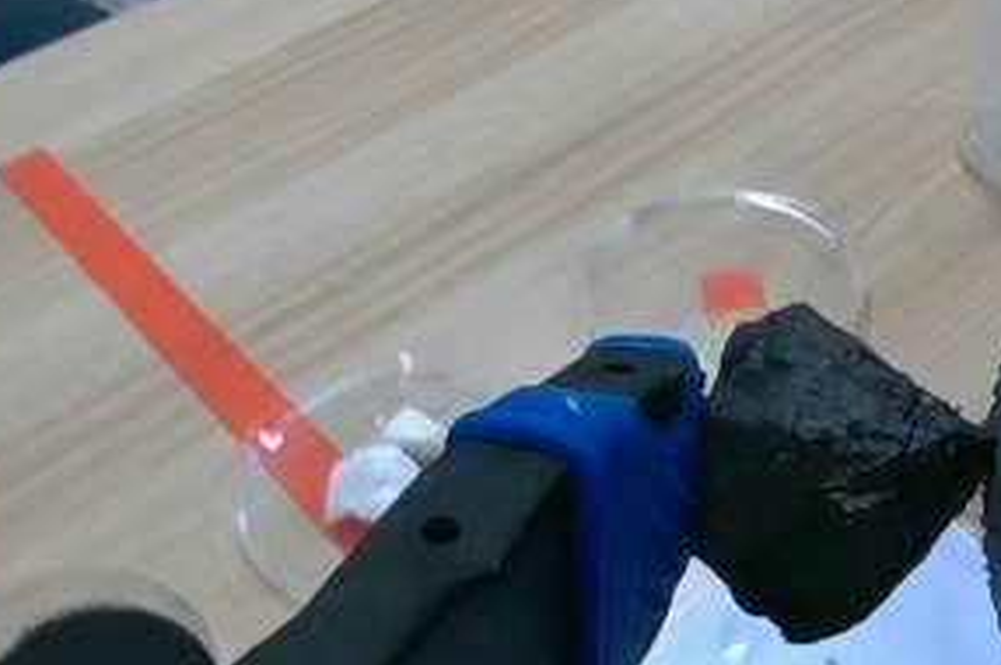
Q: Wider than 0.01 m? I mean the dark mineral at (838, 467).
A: yes
